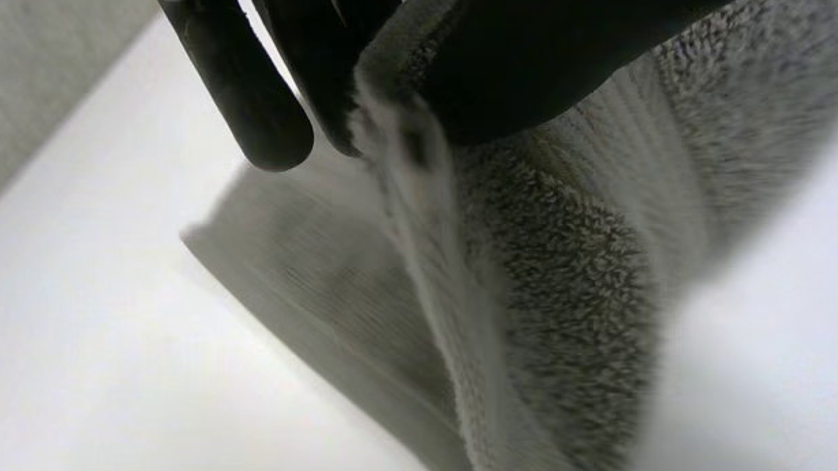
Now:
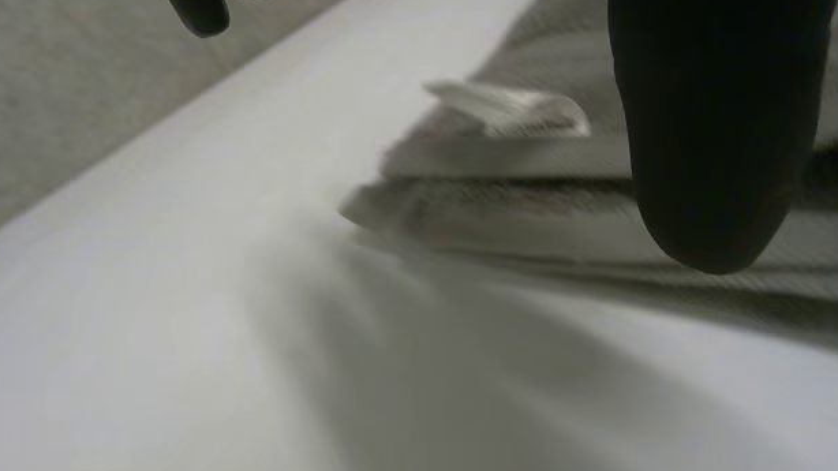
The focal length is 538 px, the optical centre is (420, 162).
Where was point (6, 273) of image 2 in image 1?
[98, 156]
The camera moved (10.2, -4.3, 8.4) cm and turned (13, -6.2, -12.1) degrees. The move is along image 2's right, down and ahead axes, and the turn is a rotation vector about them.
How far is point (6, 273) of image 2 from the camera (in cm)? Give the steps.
In image 1: (98, 156)
Lens distortion: small
With the camera's turn undone = (98, 156) rotated by (-13, 6.2, 12.1) degrees = (165, 217)
Shift in x = 165 − 6 = 159 px
Pixels from centre = 165 − 420 = -255 px
Depth = (focal length × move right − pixels from centre × move ahead) ÷ shift = (538 × 10.2 − (-255) × 8.4) ÷ 159 = (5487.6 − (-2142)) ÷ 159 = 7629.6 ÷ 159 = 48.0 cm
